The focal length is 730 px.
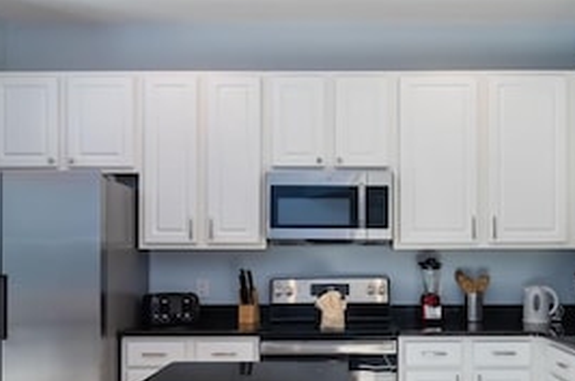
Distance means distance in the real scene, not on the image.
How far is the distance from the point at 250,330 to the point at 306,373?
1656mm

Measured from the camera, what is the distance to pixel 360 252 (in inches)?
179

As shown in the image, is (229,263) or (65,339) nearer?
(65,339)

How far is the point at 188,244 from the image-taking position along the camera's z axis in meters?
4.32

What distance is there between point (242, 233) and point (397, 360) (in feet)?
3.83

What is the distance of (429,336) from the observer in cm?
383

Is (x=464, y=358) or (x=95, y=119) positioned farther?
(x=95, y=119)

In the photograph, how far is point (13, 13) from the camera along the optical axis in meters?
4.78

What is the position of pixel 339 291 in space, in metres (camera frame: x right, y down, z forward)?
(0.32, 0.62, 4.40)

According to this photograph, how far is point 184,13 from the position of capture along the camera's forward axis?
182 inches

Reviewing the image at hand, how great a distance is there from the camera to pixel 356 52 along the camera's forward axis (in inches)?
184

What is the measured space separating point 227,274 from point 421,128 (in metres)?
1.50

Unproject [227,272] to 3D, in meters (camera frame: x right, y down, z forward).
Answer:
(-0.36, 0.52, 4.63)

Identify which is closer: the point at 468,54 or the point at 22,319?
the point at 22,319

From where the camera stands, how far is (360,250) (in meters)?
4.55

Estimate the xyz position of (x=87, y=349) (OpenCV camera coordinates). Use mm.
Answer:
(-994, 816, 3806)

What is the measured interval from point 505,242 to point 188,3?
226 centimetres

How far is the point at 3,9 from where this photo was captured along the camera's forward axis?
4.70 metres

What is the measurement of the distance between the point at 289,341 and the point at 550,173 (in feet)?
5.80

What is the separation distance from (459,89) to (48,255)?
2388mm

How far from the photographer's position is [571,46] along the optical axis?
14.9 ft
